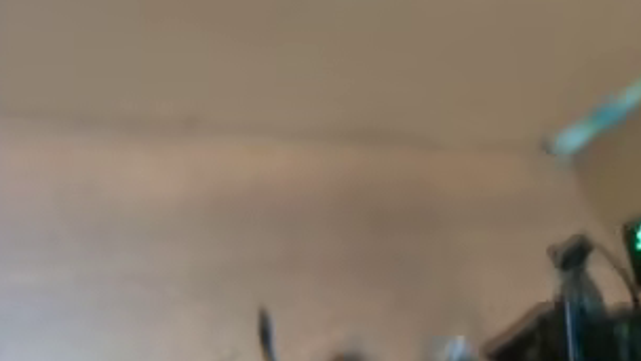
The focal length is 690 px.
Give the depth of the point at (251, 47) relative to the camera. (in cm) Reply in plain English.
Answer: The estimated depth of the point at (251, 47) from the camera is 68.2 centimeters.
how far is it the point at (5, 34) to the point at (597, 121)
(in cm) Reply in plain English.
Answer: Taking depth into account, the point at (5, 34) and the point at (597, 121) are 94.7 centimeters apart.
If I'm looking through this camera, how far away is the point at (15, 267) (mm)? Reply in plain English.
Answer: Looking through the camera, the point at (15, 267) is about 596 millimeters away.
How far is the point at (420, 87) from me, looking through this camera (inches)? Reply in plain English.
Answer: The z-distance from the camera to the point at (420, 87) is 33.7 inches.
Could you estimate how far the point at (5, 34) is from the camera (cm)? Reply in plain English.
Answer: Seen from the camera, the point at (5, 34) lies at a depth of 57.0 centimeters.
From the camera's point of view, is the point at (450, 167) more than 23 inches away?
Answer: Yes.
